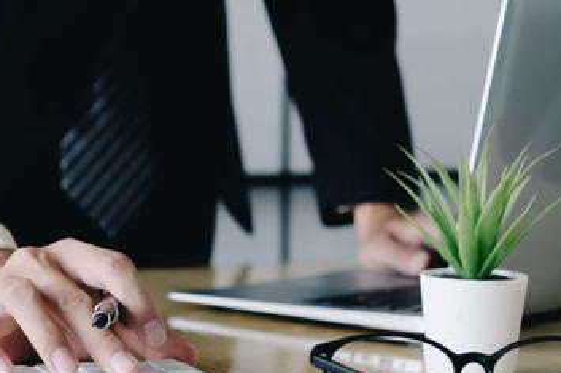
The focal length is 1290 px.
depth of the white ceramic pot near 471,319 ... 29.7 in.
range to the spot at 56,291 ... 30.6 in.
camera distance the spot at 34,153 minus the spot at 502,51 ... 16.9 in.
measured depth of the spot at 487,221 ... 29.4 in.
straight-line distance the spot at 487,221 to the white ceramic pot near 471,319 ... 2.3 in.
